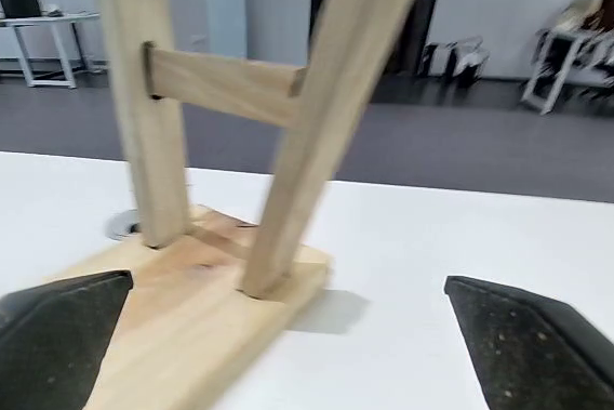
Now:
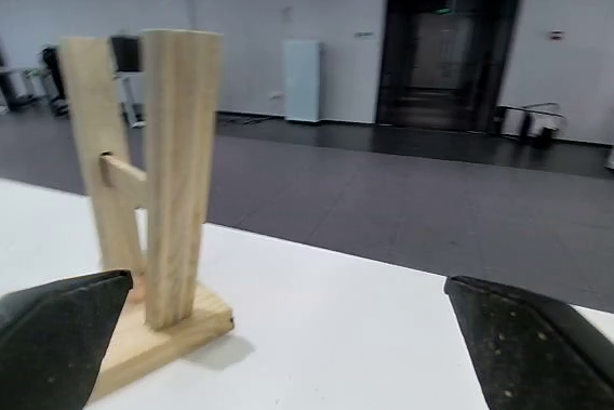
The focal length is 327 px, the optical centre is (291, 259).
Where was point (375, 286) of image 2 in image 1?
[452, 216]
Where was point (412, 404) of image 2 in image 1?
hidden
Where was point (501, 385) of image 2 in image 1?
on the gripper
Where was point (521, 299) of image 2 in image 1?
on the gripper
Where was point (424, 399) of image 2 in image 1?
hidden
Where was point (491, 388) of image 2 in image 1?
on the gripper
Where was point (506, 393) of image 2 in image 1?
on the gripper
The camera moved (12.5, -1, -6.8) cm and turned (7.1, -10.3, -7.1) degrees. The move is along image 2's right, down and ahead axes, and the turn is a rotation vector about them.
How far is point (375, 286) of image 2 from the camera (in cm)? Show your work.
In image 1: (452, 216)
Lens distortion: small
Corrected for the turn = (452, 216) rotated by (-7.1, 10.3, 7.1) degrees = (534, 280)
Shift in x = 534 - 375 = 159 px
Pixels from centre = 534 - 291 = 243 px
Depth = (focal length × move right - pixels from centre × move ahead) / shift = (327 × 12.5 - 243 × (-6.8)) / 159 = (4087.5 - (-1652.4)) / 159 = 5739.9 / 159 = 36.1 cm
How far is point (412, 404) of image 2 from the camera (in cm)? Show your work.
In image 1: hidden, so can't triangulate
Estimated depth ≈ 24.1 cm
